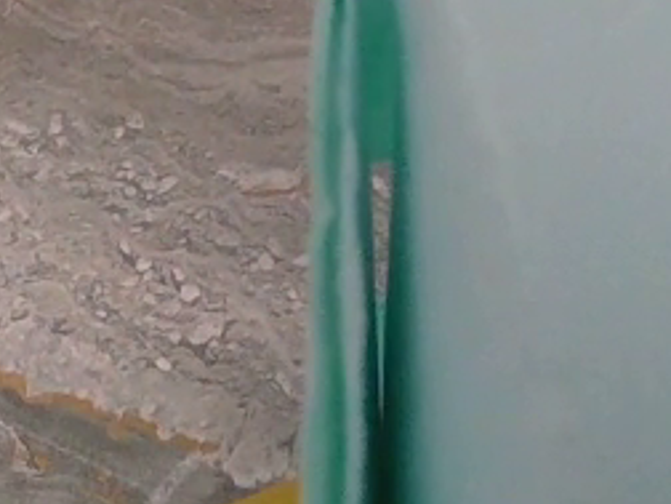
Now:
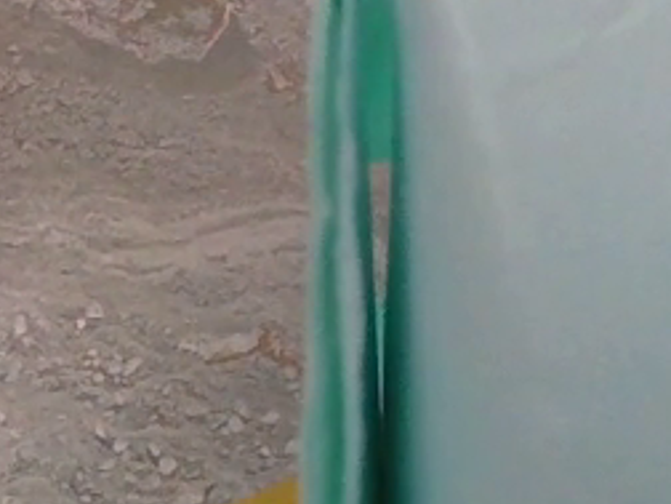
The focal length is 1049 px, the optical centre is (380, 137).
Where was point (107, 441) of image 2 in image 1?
[131, 258]
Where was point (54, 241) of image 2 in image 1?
[103, 42]
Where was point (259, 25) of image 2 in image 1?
out of view
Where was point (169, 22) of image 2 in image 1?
out of view
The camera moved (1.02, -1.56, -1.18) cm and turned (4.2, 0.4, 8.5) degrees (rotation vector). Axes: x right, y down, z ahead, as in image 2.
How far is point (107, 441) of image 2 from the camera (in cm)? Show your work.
Same point in image 1: (131, 258)
Lens distortion: small
With the camera's turn undone = (131, 258) rotated by (-4.2, -0.4, -8.5) degrees = (147, 373)
Disparity in y = 373 - 441 = -68 px
Pixels from centre = 373 - 137 = 236 px
Depth = (focal length × move down - pixels from centre × move ahead) / disparity = (1049 × (-1.56) - 236 × (-1.18)) / (-68) = (-1636.44 - (-278.48)) / (-68) = -1357.96 / (-68) = 20.0 cm
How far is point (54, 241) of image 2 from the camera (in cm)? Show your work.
Same point in image 1: (103, 42)
Lens distortion: small
With the camera's turn undone = (103, 42) rotated by (-4.2, -0.4, -8.5) degrees = (91, 161)
Disparity in y = 161 - 241 = -80 px
Pixels from centre = 161 - 137 = 24 px
Depth = (focal length × move down - pixels from centre × move ahead) / disparity = (1049 × (-1.56) - 24 × (-1.18)) / (-80) = (-1636.44 - (-28.32)) / (-80) = -1608.12 / (-80) = 20.1 cm
